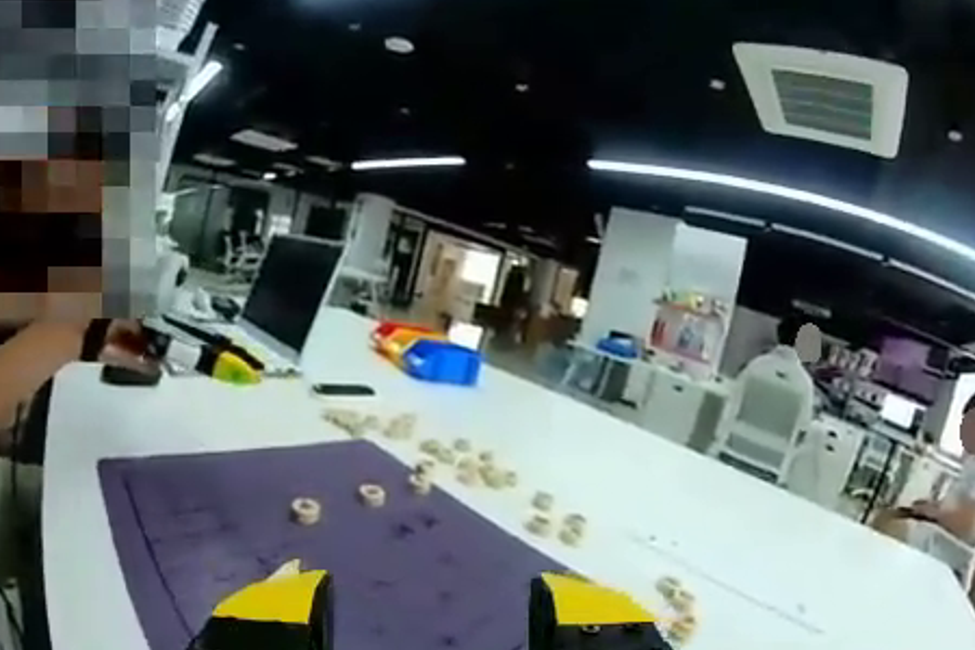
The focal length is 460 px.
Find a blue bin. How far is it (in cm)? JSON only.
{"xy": [432, 360], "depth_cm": 104.7}
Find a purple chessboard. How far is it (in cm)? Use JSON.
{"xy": [432, 579], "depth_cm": 35.9}
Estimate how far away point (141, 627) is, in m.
0.213
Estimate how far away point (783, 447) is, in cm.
202.7
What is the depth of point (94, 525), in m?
0.281
